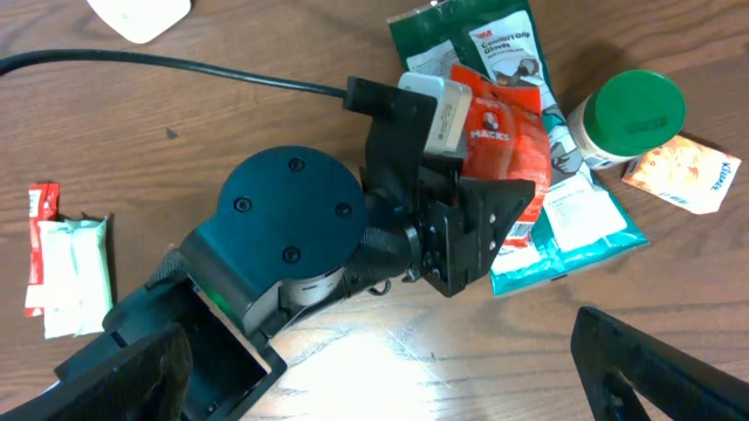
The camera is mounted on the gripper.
- Suppose the picture is mirrored top-to-bottom. Is the red packet at column 503, row 130 then to the left or right of the green-lidded bottle at column 626, row 117?
Options: right | left
- left
- From this camera angle, which side of the orange sachet at column 681, row 174 should you avoid searching to find the dark green packet at column 468, row 48: left or right?
Options: left | right
- right
- Using screen coordinates where y increases downward, is the dy needed to move a cursor from the red packet at column 503, row 130 to the dark green packet at column 468, row 48 negative or positive?
Options: positive | negative
- negative
- Sorting detections by x ascending, would the green-lidded bottle at column 626, row 117 come before or after an object sitting exactly at the image centre?
Options: before | after
- after
- If you had to nudge the red packet at column 503, row 130 into the gripper's reach, which direction, left or right, in the camera frame would you nudge it?
Options: left | right
- left
